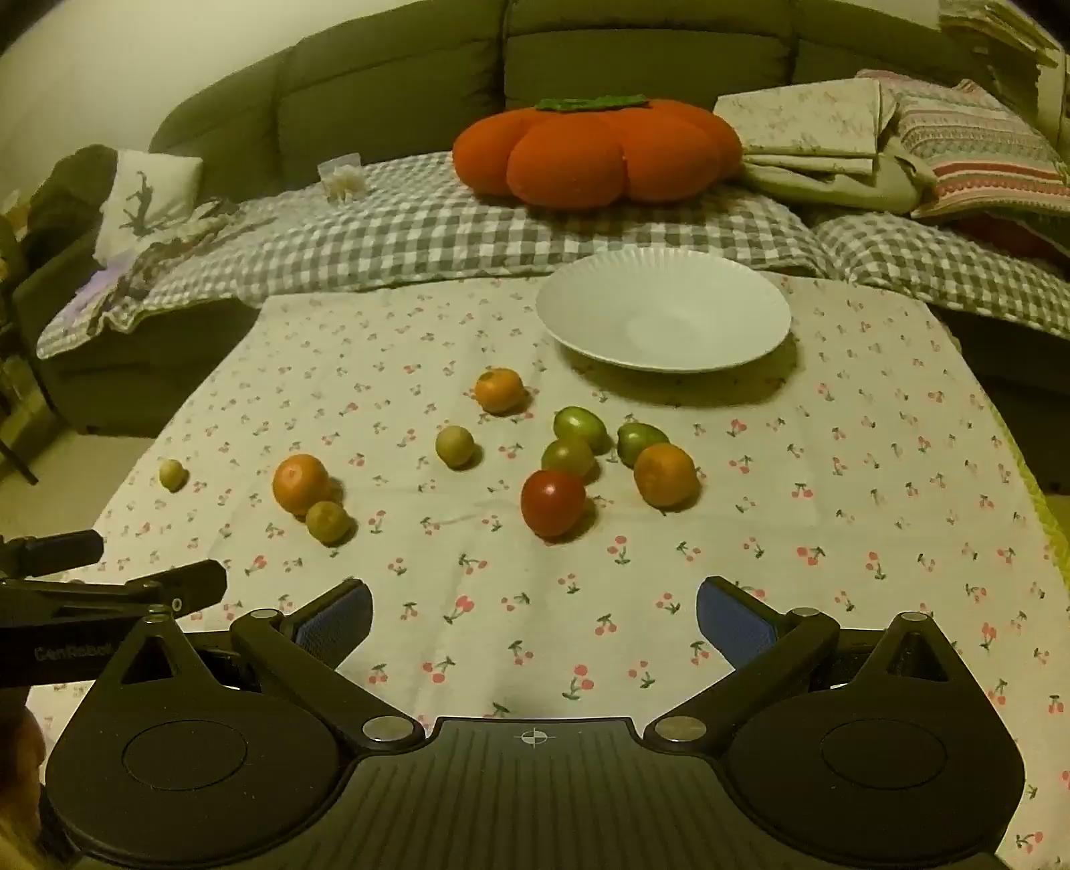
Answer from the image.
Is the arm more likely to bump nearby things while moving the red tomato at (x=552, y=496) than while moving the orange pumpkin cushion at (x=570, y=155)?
no
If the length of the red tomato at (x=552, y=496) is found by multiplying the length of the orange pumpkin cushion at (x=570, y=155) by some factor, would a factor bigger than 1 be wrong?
yes
